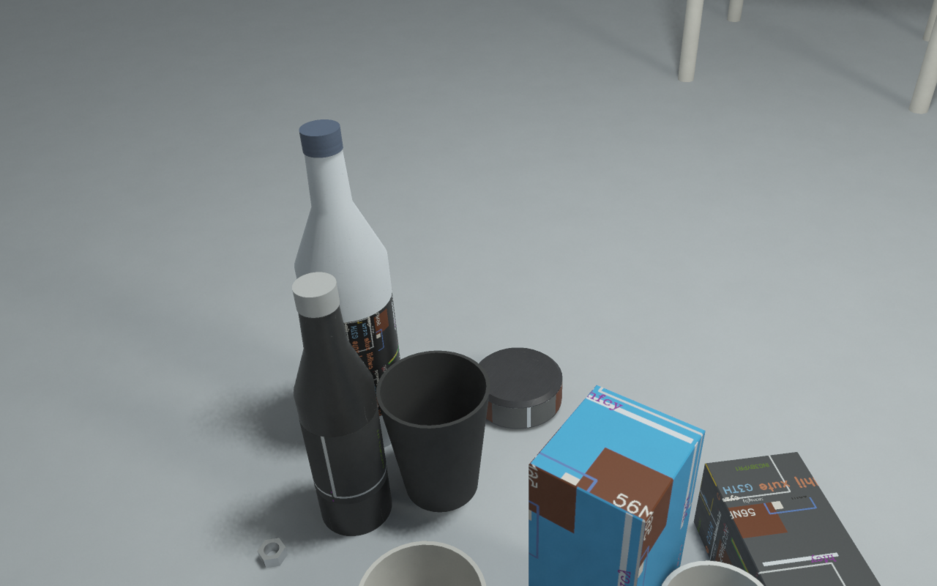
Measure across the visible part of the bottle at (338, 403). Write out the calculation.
Real size: about 5.7 cm
Edges: (297, 410), (375, 397)
Size in the image = sqrt((375 - 297)^2 + (410 - 397)^2) = 79 px
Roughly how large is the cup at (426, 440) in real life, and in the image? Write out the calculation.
Real size: about 12.9 cm
Edges: (418, 505), (437, 351)
Size in the image = sqrt((437 - 418)^2 + (505 - 351)^2) = 155 px
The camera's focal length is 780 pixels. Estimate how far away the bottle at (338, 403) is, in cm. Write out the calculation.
Depth = focal length * real size / size in the image = 780 * 5.7 / 79 = 56.3 cm
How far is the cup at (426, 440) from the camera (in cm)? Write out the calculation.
Depth = focal length * real size / size in the image = 780 * 12.9 / 155 = 64.9 cm
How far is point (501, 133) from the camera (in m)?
1.271
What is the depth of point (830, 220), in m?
1.011
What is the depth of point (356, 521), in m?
0.633
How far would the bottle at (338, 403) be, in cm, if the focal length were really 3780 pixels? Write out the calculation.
Depth = focal length * real size / size in the image = 3780 * 5.7 / 79 = 272.7 cm
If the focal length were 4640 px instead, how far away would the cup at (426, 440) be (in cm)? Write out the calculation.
Depth = focal length * real size / size in the image = 4640 * 12.9 / 155 = 386.2 cm
